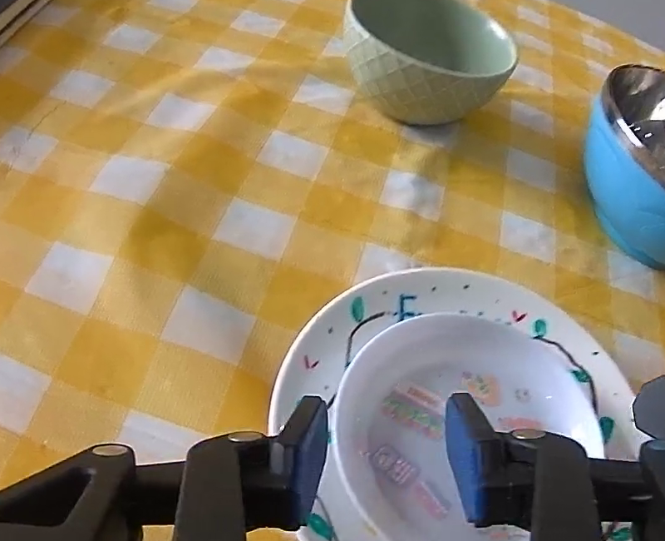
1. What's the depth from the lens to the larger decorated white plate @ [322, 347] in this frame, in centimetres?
21.7 cm
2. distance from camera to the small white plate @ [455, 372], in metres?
0.222 m
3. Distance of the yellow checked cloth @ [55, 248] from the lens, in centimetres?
24.1 cm
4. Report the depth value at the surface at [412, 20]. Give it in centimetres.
34.8 cm
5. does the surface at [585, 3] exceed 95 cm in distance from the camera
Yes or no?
yes
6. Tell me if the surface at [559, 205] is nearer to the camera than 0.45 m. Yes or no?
yes
